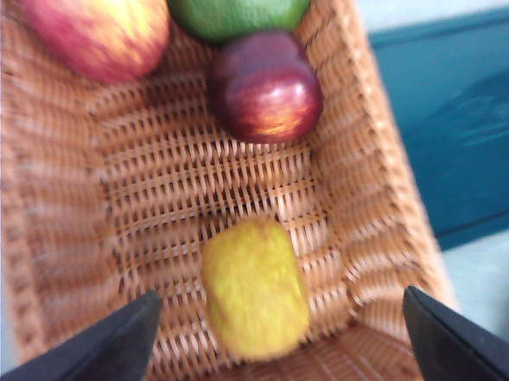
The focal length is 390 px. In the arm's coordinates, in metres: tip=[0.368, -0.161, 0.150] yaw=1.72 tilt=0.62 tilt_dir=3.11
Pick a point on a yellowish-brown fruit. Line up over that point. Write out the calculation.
Yellowish-brown fruit: pixel (255, 290)
Where the gripper would land: (268, 302)
Gap right in the image: about -0.006 m
Gap up in the image: about 0.006 m
Image right, in the arm's axes = (cos(yaw), sin(yaw)) = (cos(1.72), sin(1.72)) = (-0.149, 0.989)
Image up, in the arm's axes = (-sin(yaw), cos(yaw)) = (-0.989, -0.149)
Move = gap right * image right + gap up * image up = -0.006 * (-0.149, 0.989) + 0.006 * (-0.989, -0.149) = (-0.005, -0.007) m
Goal = tip + move = (0.368, -0.161) + (-0.005, -0.007) = (0.363, -0.168) m
Length of the move = sqrt((-0.005)^2 + (-0.007)^2) = 0.009 m
Lined up before moving (within 0.02 m)? 0.009 < 0.02, so yes
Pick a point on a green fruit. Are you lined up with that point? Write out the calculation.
Green fruit: pixel (238, 13)
Where the gripper would land: (268, 302)
Gap right in the image: about -0.018 m
Gap up in the image: about 0.156 m
Image right, in the arm's axes = (cos(yaw), sin(yaw)) = (cos(1.72), sin(1.72)) = (-0.149, 0.989)
Image up, in the arm's axes = (-sin(yaw), cos(yaw)) = (-0.989, -0.149)
Move = gap right * image right + gap up * image up = -0.018 * (-0.149, 0.989) + 0.156 * (-0.989, -0.149) = (-0.152, -0.041) m
Goal = tip + move = (0.368, -0.161) + (-0.152, -0.041) = (0.216, -0.202) m
Length of the move = sqrt((-0.152)^2 + (-0.041)^2) = 0.157 m
Lined up (within 0.02 m)? 0.157 >= 0.02, so no
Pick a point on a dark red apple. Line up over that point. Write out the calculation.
Dark red apple: pixel (266, 86)
Where the gripper would land: (268, 302)
Gap right in the image: about -0.002 m
Gap up in the image: about 0.107 m
Image right, in the arm's axes = (cos(yaw), sin(yaw)) = (cos(1.72), sin(1.72)) = (-0.149, 0.989)
Image up, in the arm's axes = (-sin(yaw), cos(yaw)) = (-0.989, -0.149)
Move = gap right * image right + gap up * image up = -0.002 * (-0.149, 0.989) + 0.107 * (-0.989, -0.149) = (-0.106, -0.018) m
Goal = tip + move = (0.368, -0.161) + (-0.106, -0.018) = (0.262, -0.179) m
Length of the move = sqrt((-0.106)^2 + (-0.018)^2) = 0.108 m
Lined up before moving (within 0.02 m)? 0.108 >= 0.02, so no
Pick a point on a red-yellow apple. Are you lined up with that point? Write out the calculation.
Red-yellow apple: pixel (96, 33)
Where the gripper would land: (268, 302)
Gap right in the image: about -0.087 m
Gap up in the image: about 0.129 m
Image right, in the arm's axes = (cos(yaw), sin(yaw)) = (cos(1.72), sin(1.72)) = (-0.149, 0.989)
Image up, in the arm's axes = (-sin(yaw), cos(yaw)) = (-0.989, -0.149)
Move = gap right * image right + gap up * image up = -0.087 * (-0.149, 0.989) + 0.129 * (-0.989, -0.149) = (-0.115, -0.105) m
Goal = tip + move = (0.368, -0.161) + (-0.115, -0.105) = (0.253, -0.266) m
Length of the move = sqrt((-0.115)^2 + (-0.105)^2) = 0.156 m
Lined up (within 0.02 m)? 0.156 >= 0.02, so no
